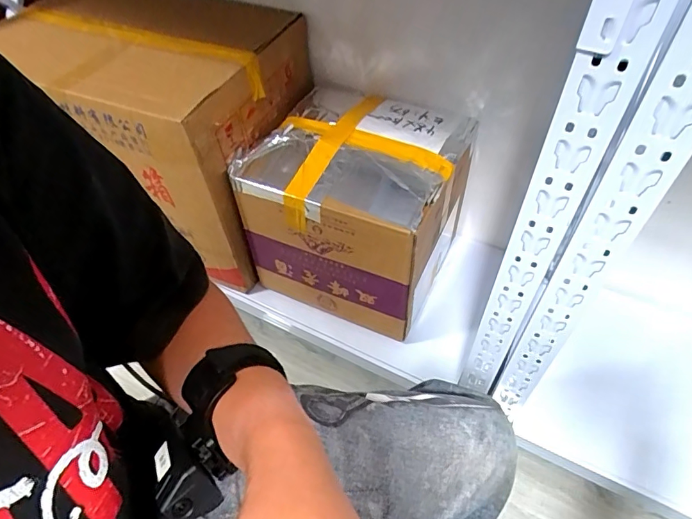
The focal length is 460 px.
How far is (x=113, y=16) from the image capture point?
108.6 cm

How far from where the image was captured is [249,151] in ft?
2.764

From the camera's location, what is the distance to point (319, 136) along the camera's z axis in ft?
2.765

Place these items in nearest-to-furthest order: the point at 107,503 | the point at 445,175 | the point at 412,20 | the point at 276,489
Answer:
the point at 276,489, the point at 107,503, the point at 412,20, the point at 445,175

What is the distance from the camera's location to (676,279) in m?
1.016

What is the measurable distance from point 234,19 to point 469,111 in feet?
1.813

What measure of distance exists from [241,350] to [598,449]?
0.896m

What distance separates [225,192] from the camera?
0.836 m

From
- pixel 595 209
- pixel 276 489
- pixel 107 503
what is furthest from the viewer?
pixel 595 209

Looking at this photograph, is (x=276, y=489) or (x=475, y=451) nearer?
(x=276, y=489)

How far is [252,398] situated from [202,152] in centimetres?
60.7

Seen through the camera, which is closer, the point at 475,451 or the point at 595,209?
the point at 595,209

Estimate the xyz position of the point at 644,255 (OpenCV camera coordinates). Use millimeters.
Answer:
(648, -9, 1000)

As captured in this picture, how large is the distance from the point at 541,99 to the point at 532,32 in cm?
20.5

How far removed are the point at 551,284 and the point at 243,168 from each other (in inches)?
21.52

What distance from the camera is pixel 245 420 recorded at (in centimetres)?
24.4

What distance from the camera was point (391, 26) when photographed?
30.42 inches

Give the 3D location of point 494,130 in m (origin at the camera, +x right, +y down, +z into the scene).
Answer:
(0.301, -0.261, 0.934)

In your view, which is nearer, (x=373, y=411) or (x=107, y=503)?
(x=107, y=503)

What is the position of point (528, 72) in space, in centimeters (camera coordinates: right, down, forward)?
(29.6, -30.2, 74.7)

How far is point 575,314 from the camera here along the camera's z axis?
556mm

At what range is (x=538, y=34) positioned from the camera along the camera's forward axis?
617 millimetres

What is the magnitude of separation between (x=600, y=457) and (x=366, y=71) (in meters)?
0.905
